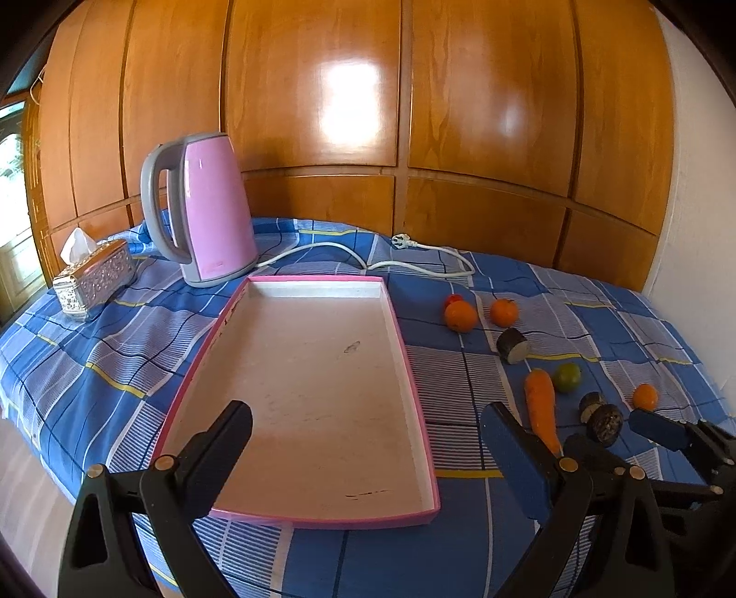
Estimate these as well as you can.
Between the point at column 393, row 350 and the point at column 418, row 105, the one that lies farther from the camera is the point at column 418, row 105.
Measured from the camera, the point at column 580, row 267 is 21 inches away.
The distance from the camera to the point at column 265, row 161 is 19 inches.
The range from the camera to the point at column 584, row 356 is 11 inches.
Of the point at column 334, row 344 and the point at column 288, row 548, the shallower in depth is the point at column 288, row 548.
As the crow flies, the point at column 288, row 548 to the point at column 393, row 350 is 8 inches.
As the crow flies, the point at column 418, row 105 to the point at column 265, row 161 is 13 inches.
